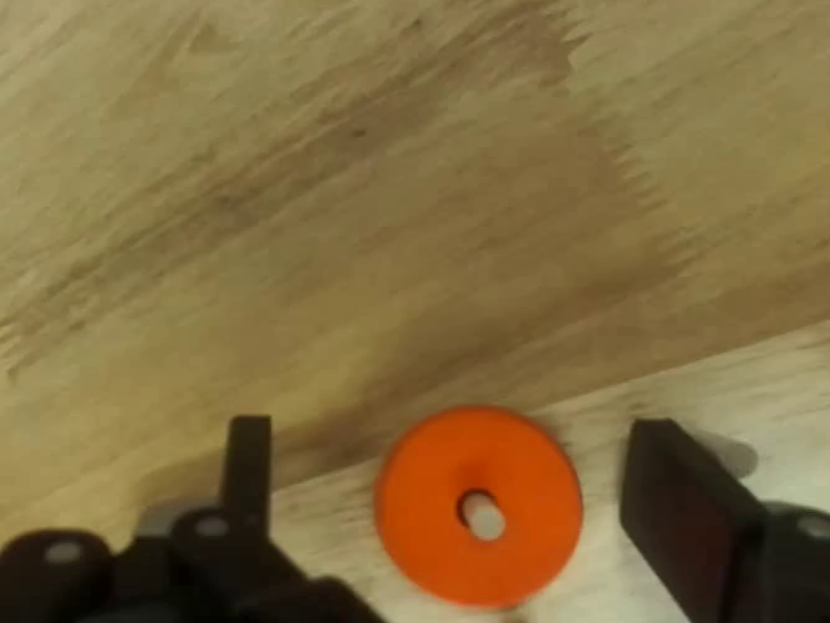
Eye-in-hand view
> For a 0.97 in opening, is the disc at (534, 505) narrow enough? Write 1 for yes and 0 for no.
0
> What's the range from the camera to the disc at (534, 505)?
18 cm
